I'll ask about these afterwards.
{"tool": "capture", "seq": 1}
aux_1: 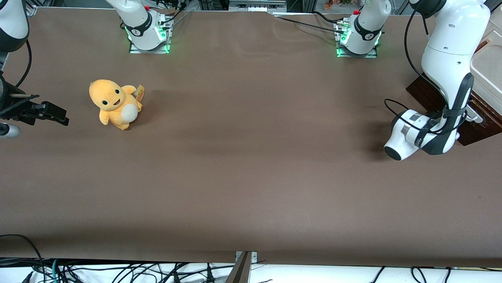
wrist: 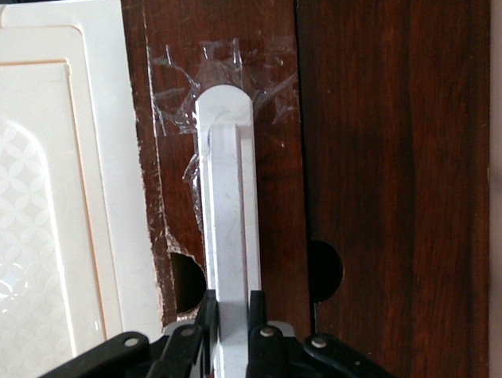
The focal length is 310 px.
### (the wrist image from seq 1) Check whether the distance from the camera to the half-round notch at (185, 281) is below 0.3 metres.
yes

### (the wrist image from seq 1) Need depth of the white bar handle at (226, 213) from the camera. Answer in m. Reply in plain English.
Estimated at 0.142 metres.

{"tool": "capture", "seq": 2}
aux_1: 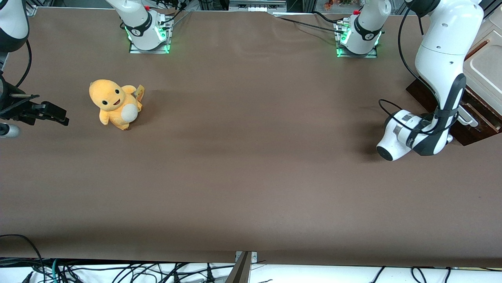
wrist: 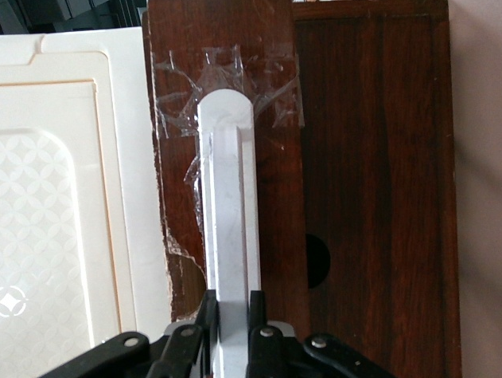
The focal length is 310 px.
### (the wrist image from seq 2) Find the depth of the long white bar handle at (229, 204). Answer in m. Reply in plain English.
Close to 0.138 metres.

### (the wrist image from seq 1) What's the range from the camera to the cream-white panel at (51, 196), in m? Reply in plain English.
Its depth is about 0.194 metres.

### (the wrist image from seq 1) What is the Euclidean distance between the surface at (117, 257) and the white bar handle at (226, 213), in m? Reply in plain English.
roughly 0.099 metres

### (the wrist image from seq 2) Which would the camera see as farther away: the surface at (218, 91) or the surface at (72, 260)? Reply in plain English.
The surface at (72, 260) is the farther one.

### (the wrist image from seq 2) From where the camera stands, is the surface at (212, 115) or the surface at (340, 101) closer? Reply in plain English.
The surface at (212, 115), I think.

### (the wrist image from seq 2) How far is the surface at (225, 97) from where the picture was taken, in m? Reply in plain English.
Depth: 0.147 metres.

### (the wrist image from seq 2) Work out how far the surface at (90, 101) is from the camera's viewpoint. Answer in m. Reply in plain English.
Roughly 0.217 metres.

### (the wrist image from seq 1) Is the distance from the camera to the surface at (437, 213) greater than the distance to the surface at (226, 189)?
yes

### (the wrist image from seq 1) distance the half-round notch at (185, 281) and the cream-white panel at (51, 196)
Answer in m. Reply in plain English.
About 0.100 metres, straight-line.

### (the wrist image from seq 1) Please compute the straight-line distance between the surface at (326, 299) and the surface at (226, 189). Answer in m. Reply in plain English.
It's about 0.102 metres.

